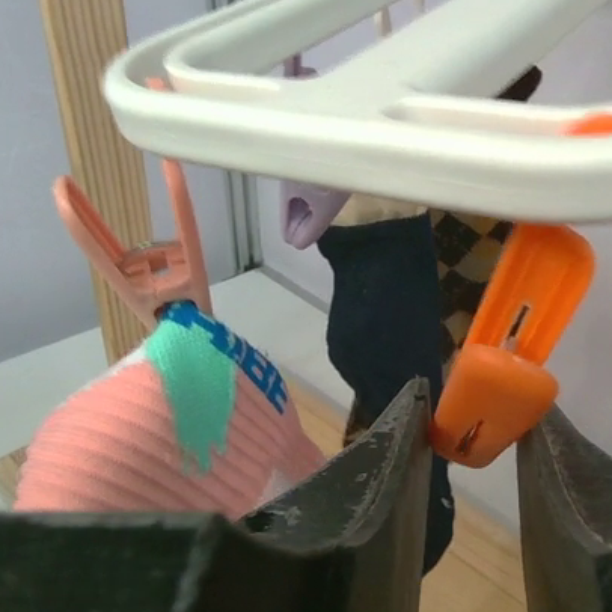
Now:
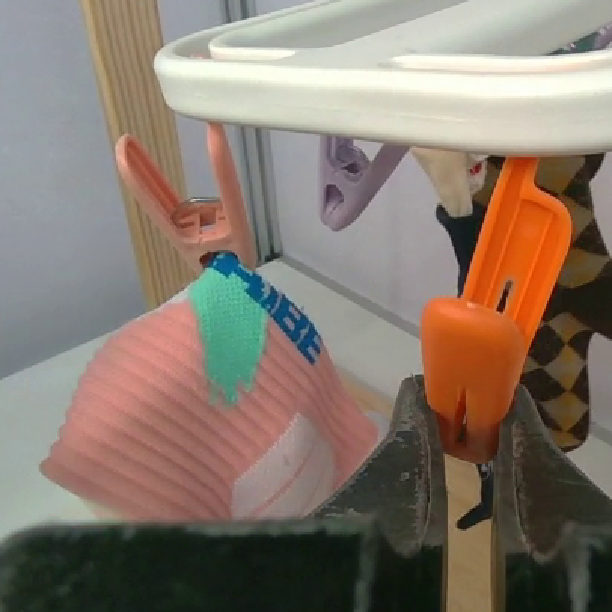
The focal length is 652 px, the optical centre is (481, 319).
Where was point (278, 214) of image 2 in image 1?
[259, 221]
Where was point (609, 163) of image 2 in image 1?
hidden
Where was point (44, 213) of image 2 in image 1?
[8, 207]
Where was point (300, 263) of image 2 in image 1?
[278, 273]
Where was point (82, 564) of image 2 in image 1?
on the gripper
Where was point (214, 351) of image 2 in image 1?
moved
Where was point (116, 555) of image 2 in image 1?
on the gripper
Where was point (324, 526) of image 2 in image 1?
on the gripper
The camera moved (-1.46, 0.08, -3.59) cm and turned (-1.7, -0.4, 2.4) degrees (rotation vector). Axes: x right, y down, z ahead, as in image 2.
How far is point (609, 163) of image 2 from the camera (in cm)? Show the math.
Match in image 1: hidden, so can't triangulate
Depth ≈ 58.2 cm
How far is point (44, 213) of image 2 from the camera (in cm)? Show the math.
Match in image 1: (8, 207)
Lens distortion: too large to triangulate
Depth ≈ 72.1 cm
